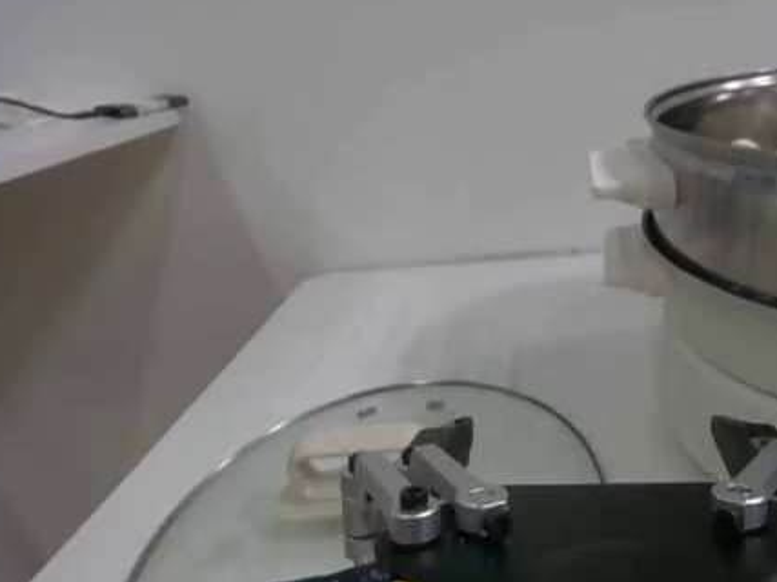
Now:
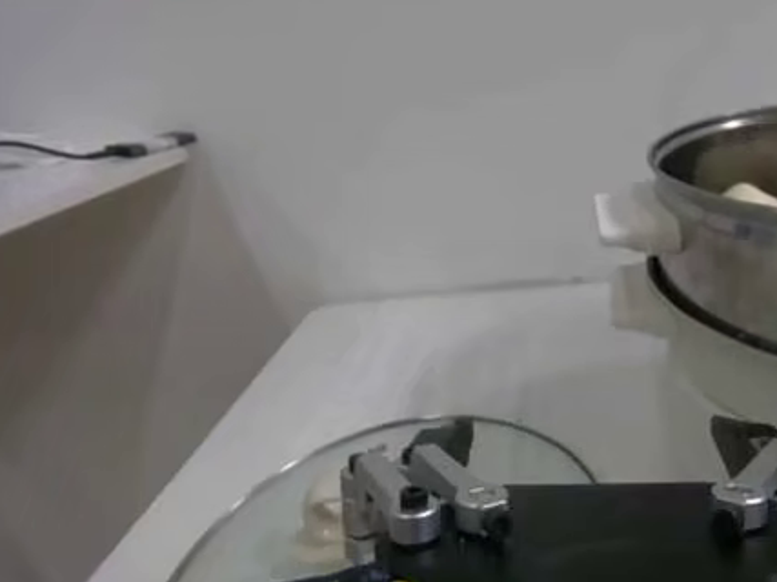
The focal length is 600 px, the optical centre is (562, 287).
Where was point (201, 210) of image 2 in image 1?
[193, 175]
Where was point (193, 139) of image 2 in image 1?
[186, 102]
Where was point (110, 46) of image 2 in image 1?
[98, 3]
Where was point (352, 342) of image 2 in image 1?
[345, 310]
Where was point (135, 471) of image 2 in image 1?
[129, 441]
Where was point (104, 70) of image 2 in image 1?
[93, 28]
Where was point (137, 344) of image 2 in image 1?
[130, 312]
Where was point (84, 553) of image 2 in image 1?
[80, 522]
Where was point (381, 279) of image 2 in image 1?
[376, 248]
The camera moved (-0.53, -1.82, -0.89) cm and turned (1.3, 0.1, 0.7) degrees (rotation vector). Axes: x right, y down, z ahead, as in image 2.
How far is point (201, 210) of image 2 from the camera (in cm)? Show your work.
In image 1: (193, 175)
Lens distortion: small
With the camera's turn undone = (193, 175) rotated by (-1.3, -0.1, -0.7) degrees = (192, 193)
Shift in y = 193 - 210 = -17 px
Pixels from centre = 193 - 287 = -94 px
Depth = (focal length * move down - pixels from centre * move ahead) / shift = (600 * (-1.82) - (-94) * (-0.89)) / (-17) = (-1092 - 83.66) / (-17) = -1175.66 / (-17) = 69.2 cm
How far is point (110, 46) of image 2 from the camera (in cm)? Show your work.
In image 1: (98, 3)
Lens distortion: small
With the camera's turn undone = (98, 3) rotated by (-1.3, -0.1, -0.7) degrees = (98, 25)
Shift in y = 25 - 46 = -21 px
Pixels from centre = 25 - 287 = -262 px
Depth = (focal length * move down - pixels from centre * move ahead) / shift = (600 * (-1.82) - (-262) * (-0.89)) / (-21) = (-1092 - 233.18) / (-21) = -1325.18 / (-21) = 63.1 cm
